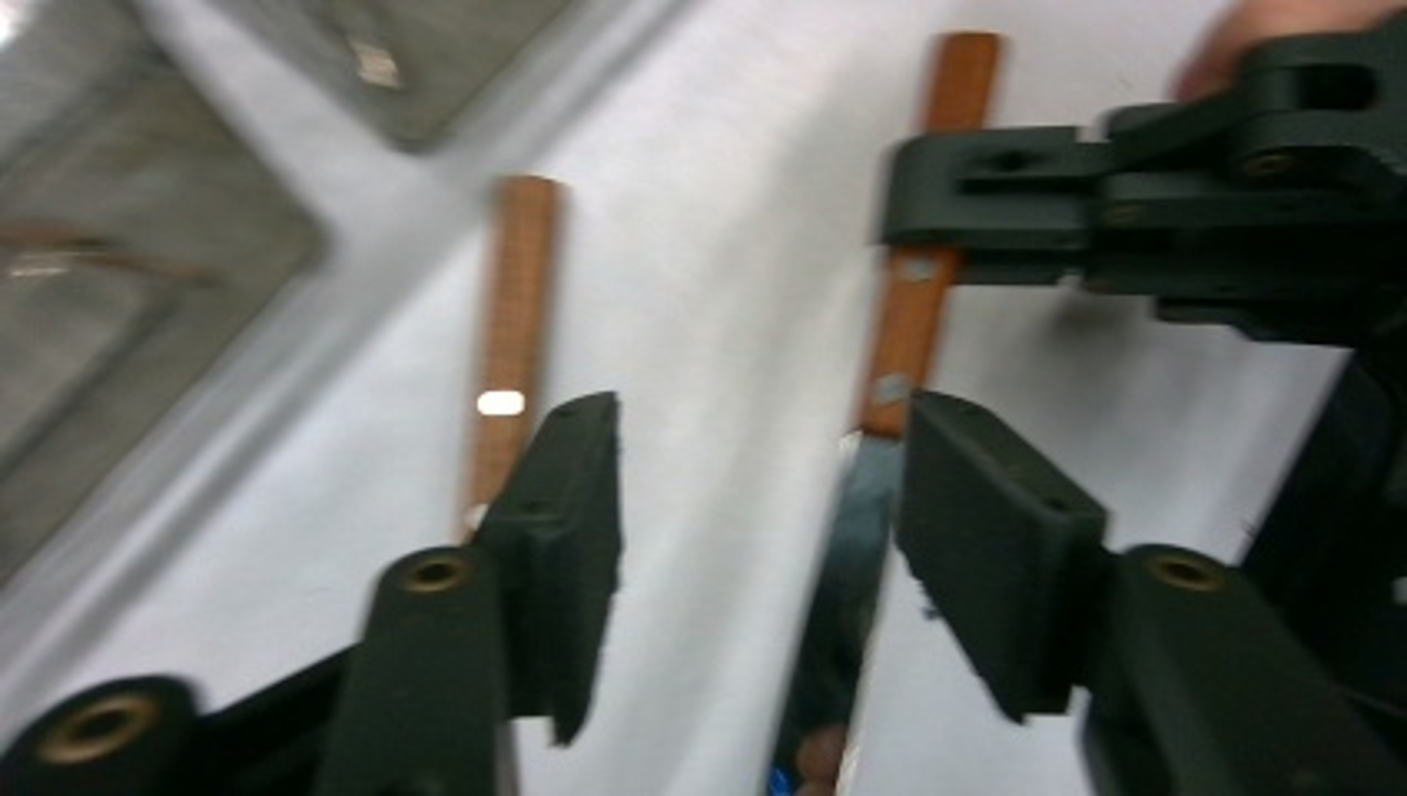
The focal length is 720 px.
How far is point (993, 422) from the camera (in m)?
0.089
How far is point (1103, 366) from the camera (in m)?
0.202
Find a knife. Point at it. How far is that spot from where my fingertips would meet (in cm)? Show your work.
Where the fingertips would meet: pixel (764, 446), depth ≈ 11.4 cm
Knife: pixel (529, 194), depth ≈ 18.3 cm
Forward = object depth - fingertip depth = 18.3 - 11.4 = 6.9 cm
Right of the fingertips ≈ -5.4 cm
Down from the fingertips ≈ -6.0 cm
Distance = √(forward² + right² + down²) = √(6.9² + (-5.4)² + (-6.0)²) = 10.6 cm
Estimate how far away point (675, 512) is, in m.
0.181
